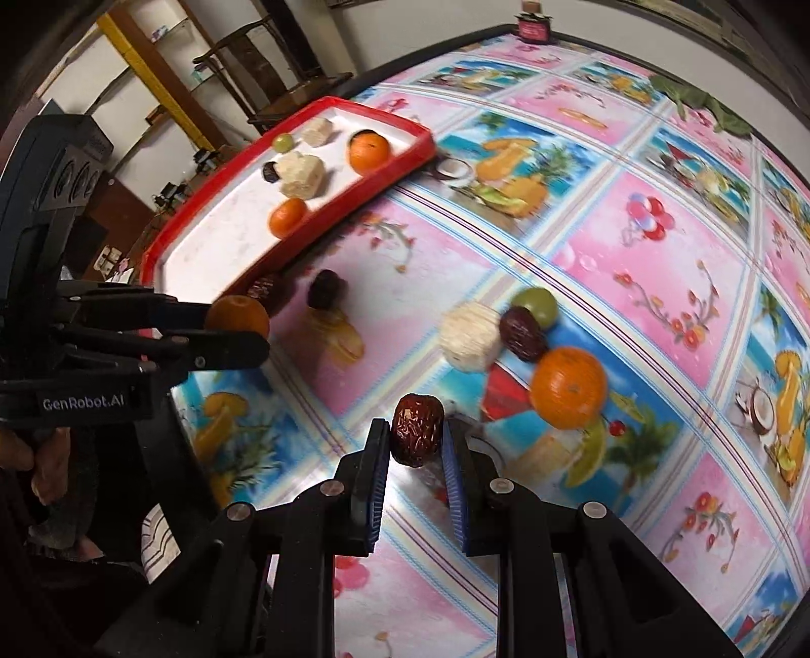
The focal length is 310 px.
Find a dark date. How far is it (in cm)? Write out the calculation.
Location: (521, 334)
Edge pixels: (505, 311), (539, 359)
Span in the image = √((539 - 505)² + (359 - 311)²) = 59 px
True span ≈ 2.6 cm
Distance = focal length × true span / span in the image = 310 × 2.6 / 59 = 13.7 cm
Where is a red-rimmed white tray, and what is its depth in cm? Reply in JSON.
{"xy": [212, 250], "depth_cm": 25.5}
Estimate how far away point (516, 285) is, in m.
0.169
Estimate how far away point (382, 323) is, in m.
0.181
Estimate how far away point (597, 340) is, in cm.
14.7
